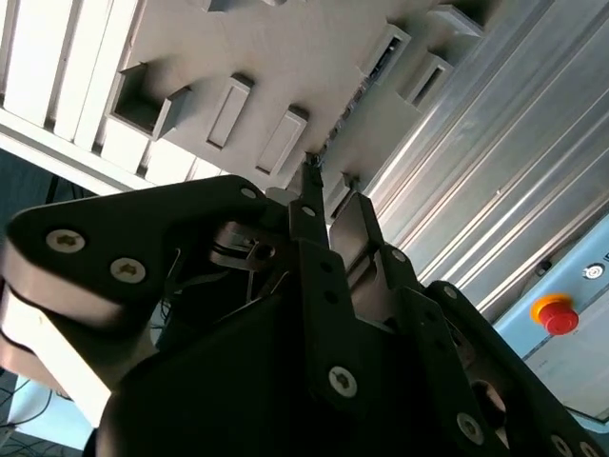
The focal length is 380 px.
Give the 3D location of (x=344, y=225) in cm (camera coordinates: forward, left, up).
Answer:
(15.7, -1.7, 0.0)

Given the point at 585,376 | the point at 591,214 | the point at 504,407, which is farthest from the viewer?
the point at 585,376

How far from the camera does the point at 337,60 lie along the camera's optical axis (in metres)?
0.27

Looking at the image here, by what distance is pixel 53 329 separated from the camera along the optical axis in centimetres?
6.8

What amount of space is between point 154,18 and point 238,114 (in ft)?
0.28

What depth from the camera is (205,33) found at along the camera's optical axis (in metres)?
0.26

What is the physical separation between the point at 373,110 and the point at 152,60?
0.17 m

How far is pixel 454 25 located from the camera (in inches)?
9.34

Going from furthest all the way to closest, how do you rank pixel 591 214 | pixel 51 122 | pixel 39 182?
pixel 39 182
pixel 591 214
pixel 51 122

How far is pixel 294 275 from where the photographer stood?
0.09 metres

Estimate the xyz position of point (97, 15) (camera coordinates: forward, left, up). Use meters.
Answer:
(0.264, 0.146, 0.149)

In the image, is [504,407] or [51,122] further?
[51,122]

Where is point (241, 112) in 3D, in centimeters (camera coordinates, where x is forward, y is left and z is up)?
(29.0, 4.8, 8.6)

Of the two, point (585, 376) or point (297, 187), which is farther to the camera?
point (585, 376)

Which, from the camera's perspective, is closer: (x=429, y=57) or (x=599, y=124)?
(x=429, y=57)

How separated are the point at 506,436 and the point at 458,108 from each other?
0.835 ft

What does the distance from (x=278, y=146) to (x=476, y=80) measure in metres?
0.16

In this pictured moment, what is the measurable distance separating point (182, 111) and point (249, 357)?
262mm

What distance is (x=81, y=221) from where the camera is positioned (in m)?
0.08

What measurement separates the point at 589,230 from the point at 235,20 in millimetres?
328

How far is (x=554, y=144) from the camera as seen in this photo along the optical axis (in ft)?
1.00

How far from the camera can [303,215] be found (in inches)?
4.91

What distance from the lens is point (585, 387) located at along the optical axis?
41.0cm
